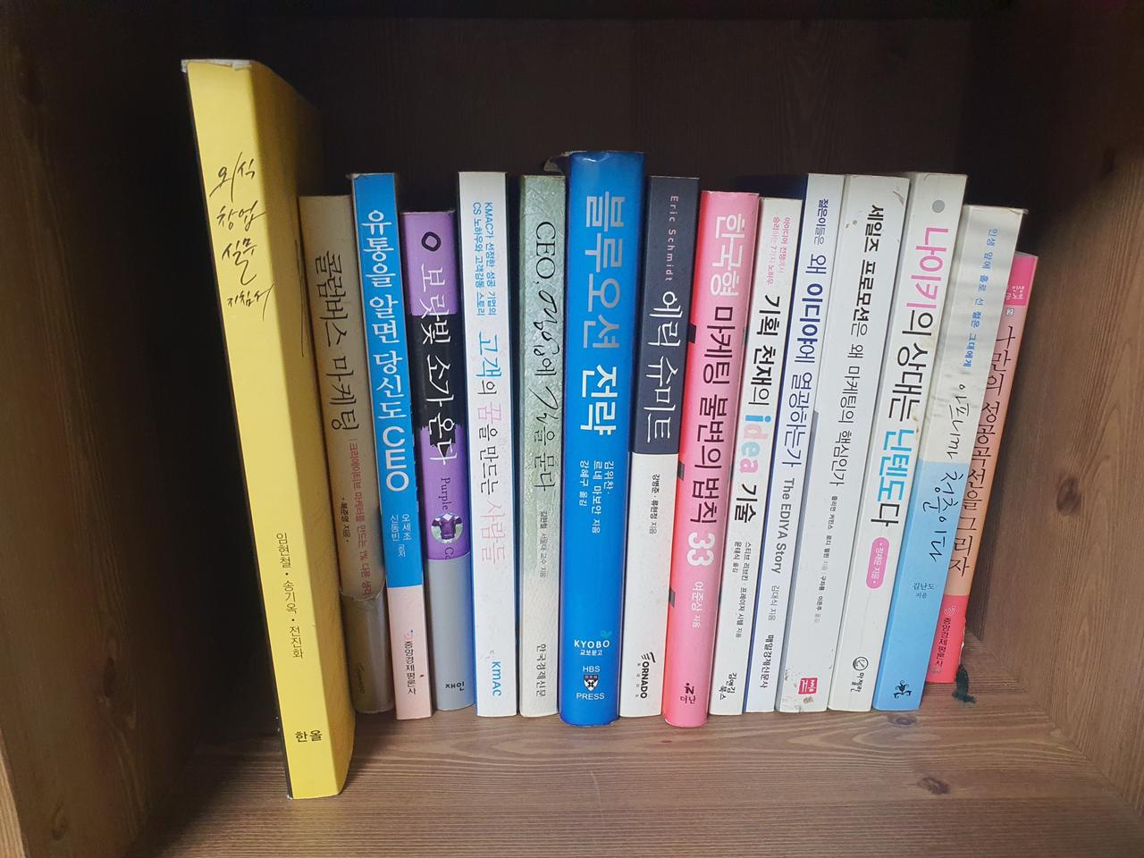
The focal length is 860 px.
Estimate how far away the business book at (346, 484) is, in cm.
41.4
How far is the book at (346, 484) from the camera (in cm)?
41.4
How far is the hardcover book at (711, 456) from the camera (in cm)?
40.9
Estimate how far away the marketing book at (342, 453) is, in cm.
41.4
